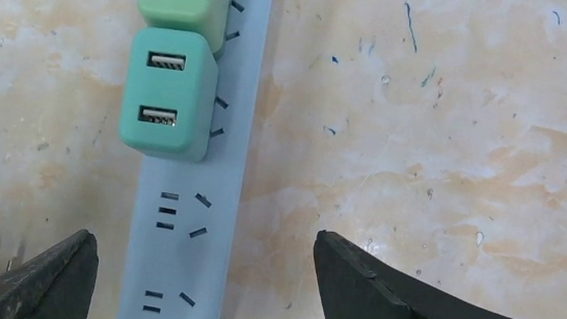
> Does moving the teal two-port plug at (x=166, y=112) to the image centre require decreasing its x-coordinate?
no
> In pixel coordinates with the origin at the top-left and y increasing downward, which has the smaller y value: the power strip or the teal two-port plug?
the teal two-port plug
